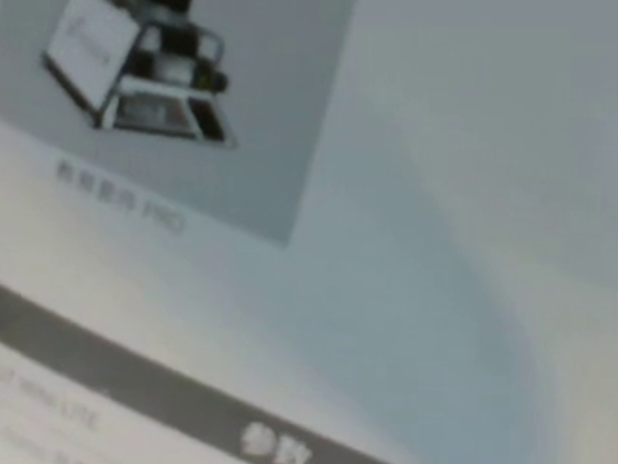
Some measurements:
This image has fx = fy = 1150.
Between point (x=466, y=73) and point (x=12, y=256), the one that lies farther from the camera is point (x=12, y=256).
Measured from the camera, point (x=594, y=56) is 12.7 cm away.
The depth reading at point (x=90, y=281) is 15.9 cm.
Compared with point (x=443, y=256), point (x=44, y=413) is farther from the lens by 2.9 cm.
